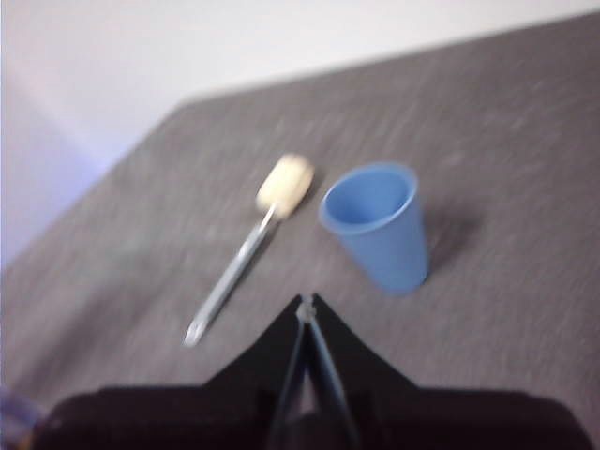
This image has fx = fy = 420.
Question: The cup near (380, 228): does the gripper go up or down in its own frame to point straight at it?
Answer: Move the gripper down.

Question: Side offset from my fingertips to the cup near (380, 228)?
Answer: From here, 5.6 centimeters right.

